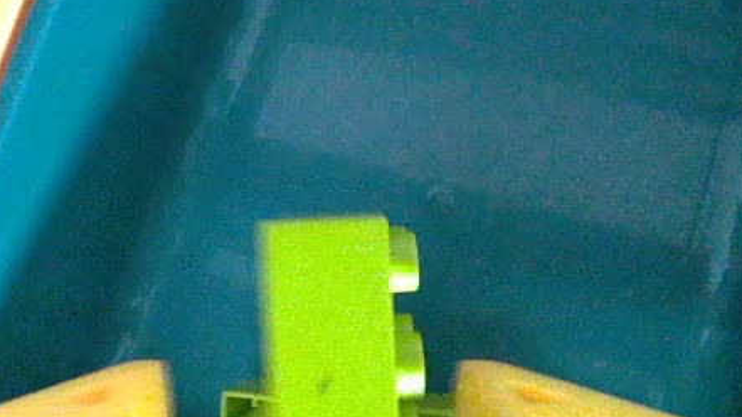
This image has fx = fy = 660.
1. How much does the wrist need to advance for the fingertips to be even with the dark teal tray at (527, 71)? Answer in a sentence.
Along where the gripper points, the separation between its tips and the dark teal tray at (527, 71) is 9.2cm.
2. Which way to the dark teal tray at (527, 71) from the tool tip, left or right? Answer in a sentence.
Compared with the jaws, the dark teal tray at (527, 71) is off to the right.
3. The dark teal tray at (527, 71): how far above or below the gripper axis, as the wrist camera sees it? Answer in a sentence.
The end-effector-frame vertical offset from the gripper line to the dark teal tray at (527, 71) comes out to 1.6cm up.
